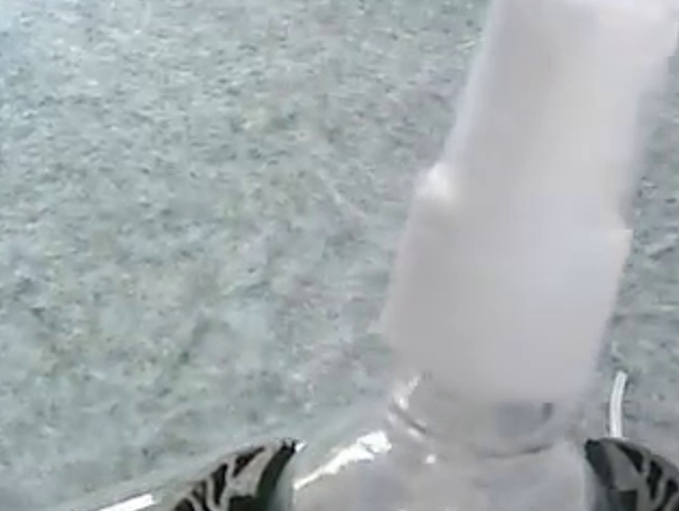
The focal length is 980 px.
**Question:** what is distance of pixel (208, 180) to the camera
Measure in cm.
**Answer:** approximately 33.5 cm

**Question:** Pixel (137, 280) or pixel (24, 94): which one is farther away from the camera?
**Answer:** pixel (24, 94)

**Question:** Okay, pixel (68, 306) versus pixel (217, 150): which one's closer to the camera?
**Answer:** pixel (68, 306)

